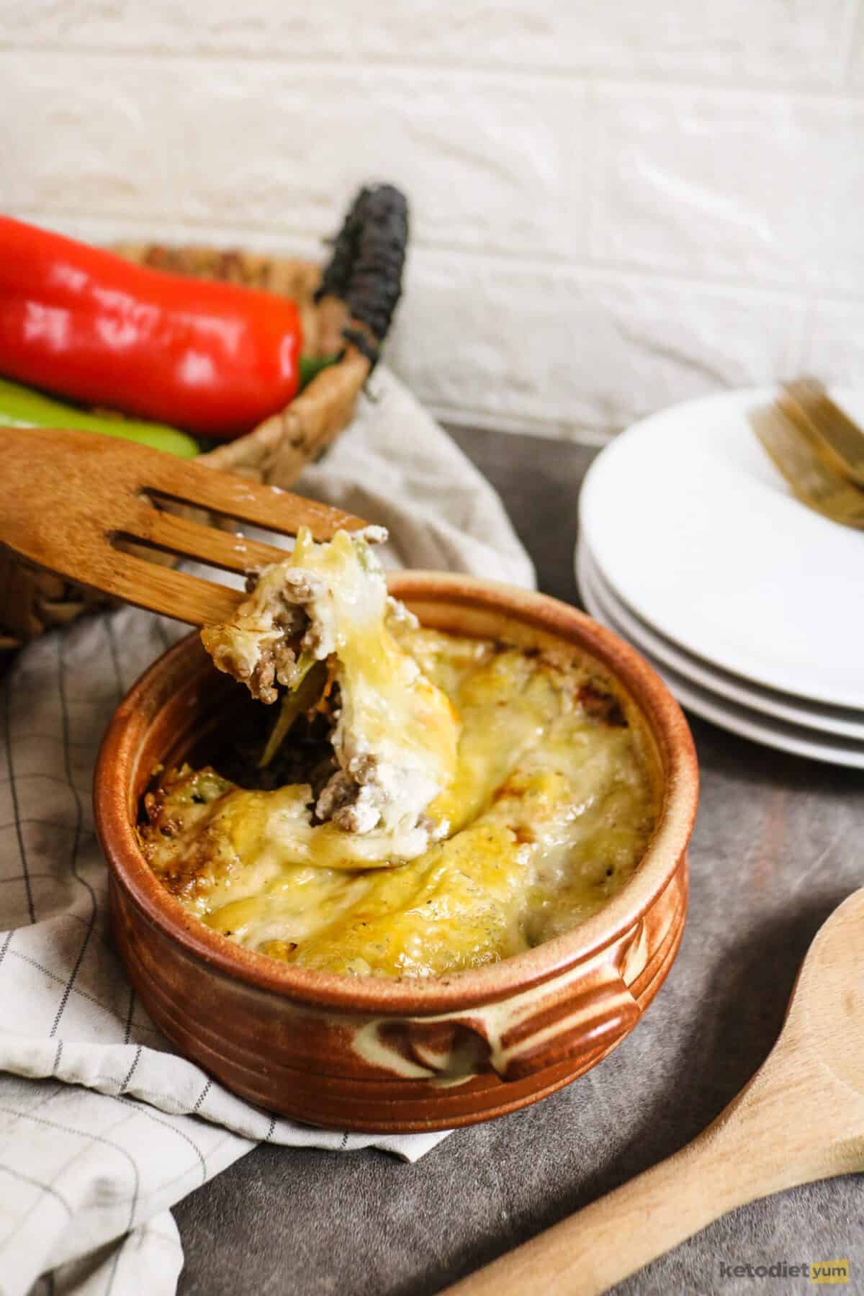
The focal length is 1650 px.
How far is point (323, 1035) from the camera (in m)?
0.410
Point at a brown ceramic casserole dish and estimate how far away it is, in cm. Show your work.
Location: (395, 1017)
Edge pixels: (116, 929), (685, 909)
Size in pixels = √((685 − 116)² + (929 − 909)²) = 569 px
Physical size ≈ 14.6 cm
Distance from the camera = focal length × physical size ÷ size in pixels = 1650 × 14.6 ÷ 569 = 42.3 cm
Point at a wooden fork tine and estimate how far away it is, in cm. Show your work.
Location: (241, 498)
Edge pixels: (142, 469), (366, 524)
Size in pixels = √((366 − 142)² + (524 − 469)²) = 231 px
Physical size ≈ 7.0 cm
Distance from the camera = focal length × physical size ÷ size in pixels = 1650 × 7.0 ÷ 231 = 50.0 cm
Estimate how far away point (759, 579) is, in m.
0.600
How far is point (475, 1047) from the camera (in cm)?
40.7
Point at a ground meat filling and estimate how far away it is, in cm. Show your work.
Location: (346, 682)
Edge pixels: (281, 563), (426, 840)
Size in pixels = √((426 − 281)² + (840 − 563)²) = 313 px
Physical size ≈ 8.9 cm
Distance from the camera = focal length × physical size ÷ size in pixels = 1650 × 8.9 ÷ 313 = 46.9 cm
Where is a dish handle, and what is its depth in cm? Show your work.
Location: (533, 1025)
Edge pixels: (413, 1059), (631, 994)
Size in pixels = √((631 − 413)² + (1059 − 994)²) = 227 px
Physical size ≈ 5.6 cm
Distance from the camera = focal length × physical size ÷ size in pixels = 1650 × 5.6 ÷ 227 = 40.7 cm
